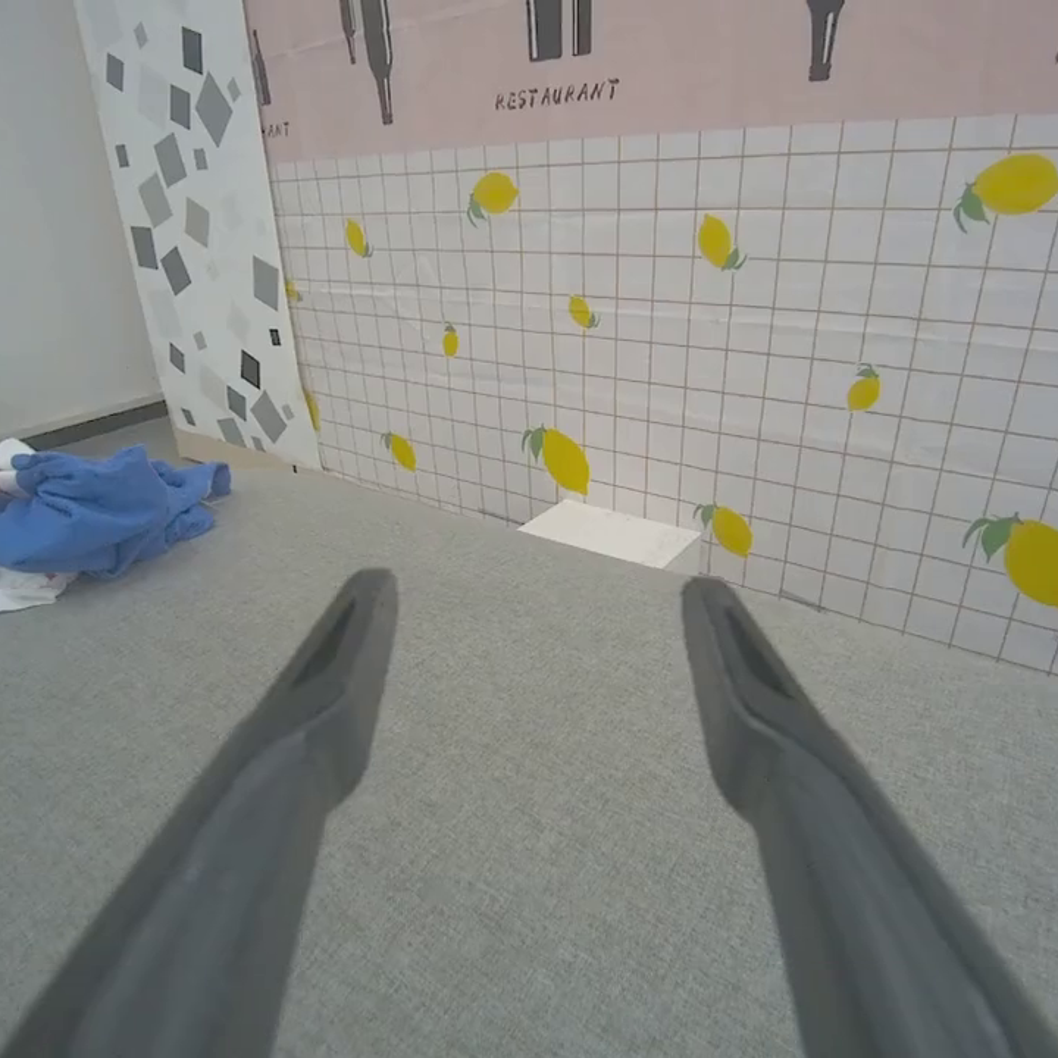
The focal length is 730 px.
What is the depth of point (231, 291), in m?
1.364
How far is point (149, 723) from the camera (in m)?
0.314
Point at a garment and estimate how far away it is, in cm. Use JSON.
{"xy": [105, 512], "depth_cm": 40.9}
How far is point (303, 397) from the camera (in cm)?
136.4
